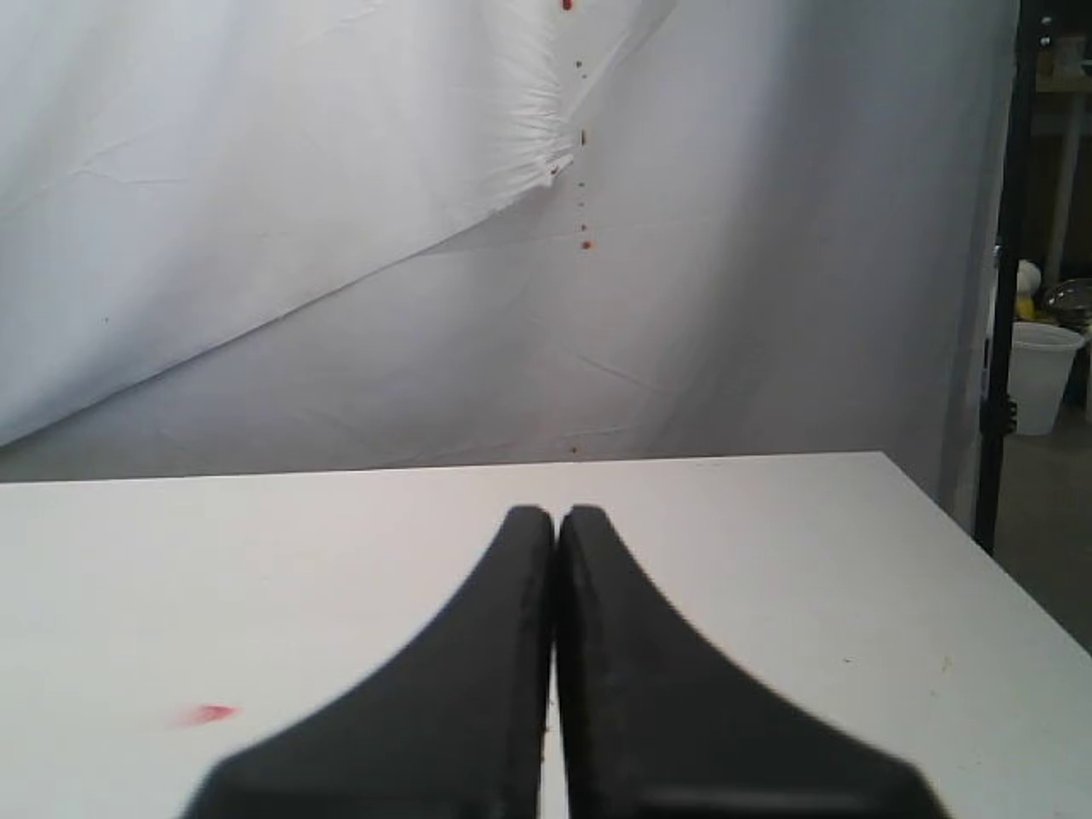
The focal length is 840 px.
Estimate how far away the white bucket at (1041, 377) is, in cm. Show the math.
Real span ≈ 33.0 cm
Edge pixels: (1038, 435), (1048, 325)
Apparent span = √((1048 - 1038)² + (435 - 325)²) = 110 px
Depth = focal length · real span / apparent span = 840 · 33.0 / 110 = 252.0 cm
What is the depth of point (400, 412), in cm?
98.8
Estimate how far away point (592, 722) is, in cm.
6.7
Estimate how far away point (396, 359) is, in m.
0.966
